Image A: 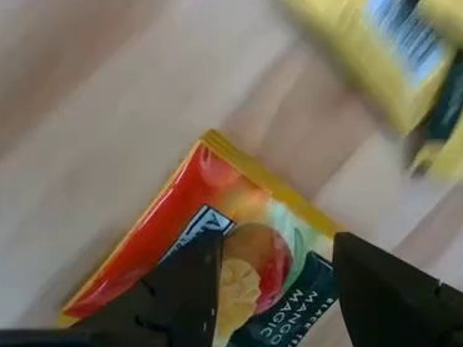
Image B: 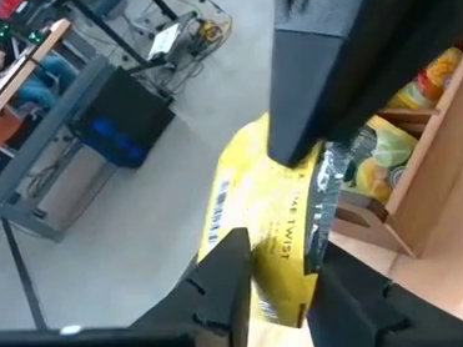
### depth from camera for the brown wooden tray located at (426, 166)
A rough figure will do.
Looks like 25 cm.

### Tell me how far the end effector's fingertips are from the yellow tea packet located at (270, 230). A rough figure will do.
roughly 1 cm

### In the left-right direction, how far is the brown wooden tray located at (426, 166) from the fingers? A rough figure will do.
Something like 10 cm to the right.

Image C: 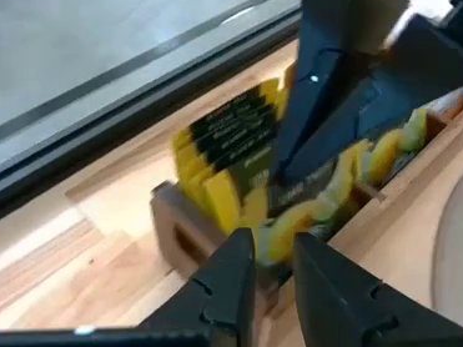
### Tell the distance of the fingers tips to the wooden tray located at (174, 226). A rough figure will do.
Something like 8 cm.

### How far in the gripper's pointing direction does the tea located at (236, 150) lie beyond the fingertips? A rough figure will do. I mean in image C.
The tea located at (236, 150) is 7 cm ahead.

